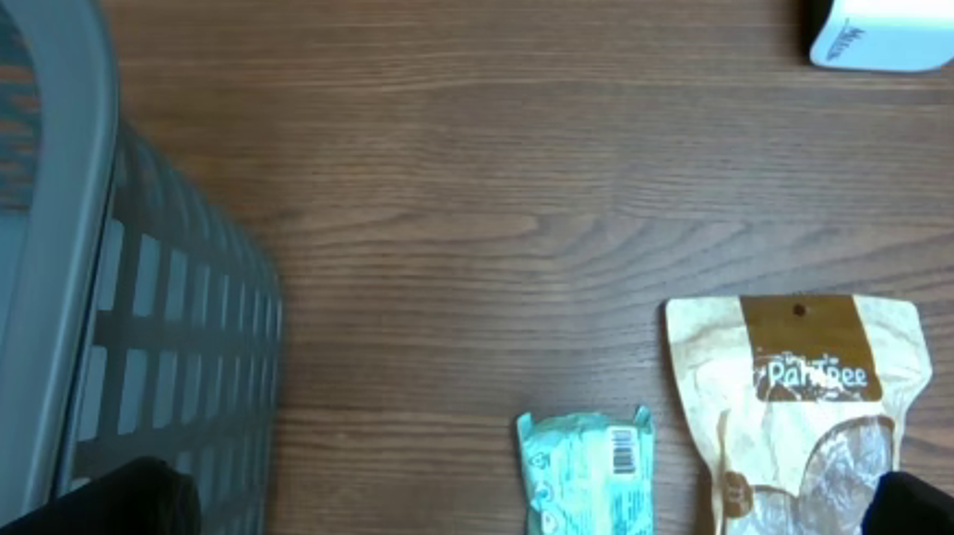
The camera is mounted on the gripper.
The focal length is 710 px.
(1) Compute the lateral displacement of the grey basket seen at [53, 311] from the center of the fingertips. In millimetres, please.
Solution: left 87 mm
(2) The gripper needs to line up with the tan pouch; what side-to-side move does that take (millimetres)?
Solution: right 152 mm
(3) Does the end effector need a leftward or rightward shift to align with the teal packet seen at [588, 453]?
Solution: right
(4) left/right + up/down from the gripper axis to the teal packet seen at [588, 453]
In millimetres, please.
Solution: right 35 mm, down 202 mm
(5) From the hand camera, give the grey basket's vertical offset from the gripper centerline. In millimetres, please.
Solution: up 5 mm
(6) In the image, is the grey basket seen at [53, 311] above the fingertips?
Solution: yes
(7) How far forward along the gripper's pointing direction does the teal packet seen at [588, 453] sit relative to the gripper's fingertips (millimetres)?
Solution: 235 mm
